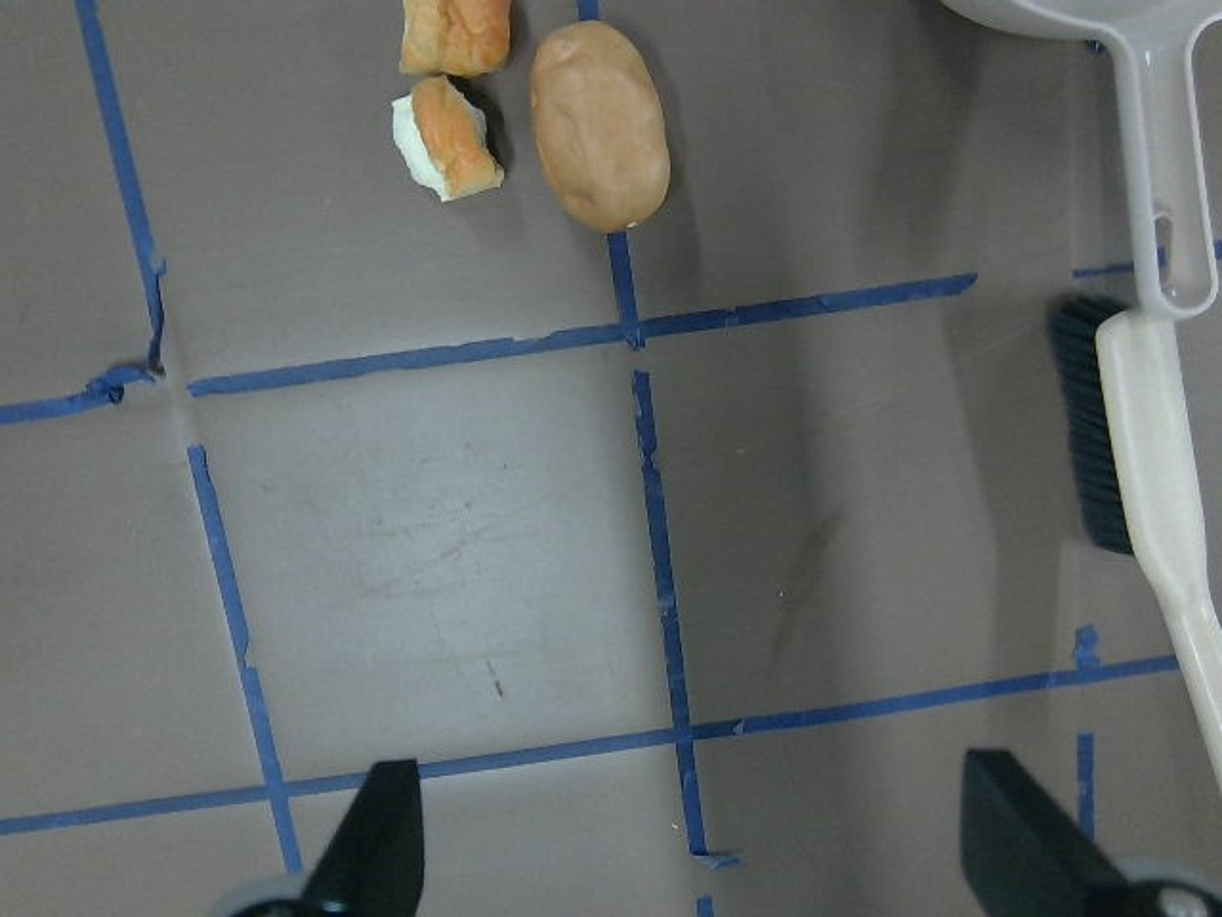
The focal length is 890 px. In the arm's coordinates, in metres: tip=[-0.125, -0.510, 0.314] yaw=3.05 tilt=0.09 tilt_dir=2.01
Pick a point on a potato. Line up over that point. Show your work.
Potato: at (600, 128)
Where the gripper would land: (616, 456)
Error right in the image ≈ -0.006 m
Error up in the image ≈ 0.158 m
Image right, in the arm's axes = (cos(yaw), sin(yaw)) = (cos(3.05), sin(3.05)) = (-0.996, 0.091)
Image up, in the arm's axes = (-sin(yaw), cos(yaw)) = (-0.091, -0.996)
Move = error right × image right + error up × image up = -0.006 × (-0.996, 0.091) + 0.158 × (-0.091, -0.996) = (-0.008, -0.158) m
Target = tip + move = (-0.125, -0.510) + (-0.008, -0.158) = (-0.133, -0.668) m
Length of the move = √((-0.008)² + (-0.158)²) = 0.158 m
Lined up already (within 0.02 m)? 0.158 ≥ 0.02, so no
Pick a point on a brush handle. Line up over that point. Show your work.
Brush handle: at (1135, 342)
Where the gripper would land: (616, 456)
Error right in the image ≈ 0.246 m
Error up in the image ≈ 0.058 m
Image right, in the arm's axes = (cos(yaw), sin(yaw)) = (cos(3.05), sin(3.05)) = (-0.996, 0.091)
Image up, in the arm's axes = (-sin(yaw), cos(yaw)) = (-0.091, -0.996)
Move = error right × image right + error up × image up = 0.246 × (-0.996, 0.091) + 0.058 × (-0.091, -0.996) = (-0.250, -0.035) m
Target = tip + move = (-0.125, -0.510) + (-0.250, -0.035) = (-0.375, -0.545) m
Length of the move = √((-0.250)² + (-0.035)²) = 0.252 m
Lined up already (within 0.02 m)? 0.252 ≥ 0.02, so no
